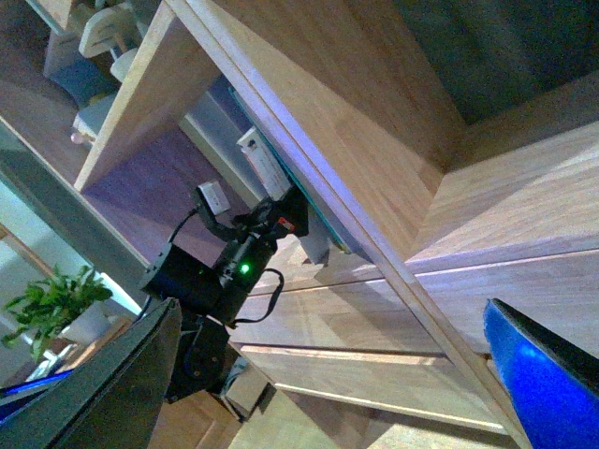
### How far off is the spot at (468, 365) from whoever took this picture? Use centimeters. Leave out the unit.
45.9

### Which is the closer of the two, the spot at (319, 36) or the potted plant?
spot at (319, 36)

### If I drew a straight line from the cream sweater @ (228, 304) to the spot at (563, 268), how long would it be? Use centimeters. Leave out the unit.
Can't see any cream sweater

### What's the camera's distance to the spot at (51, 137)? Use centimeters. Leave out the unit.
78.0

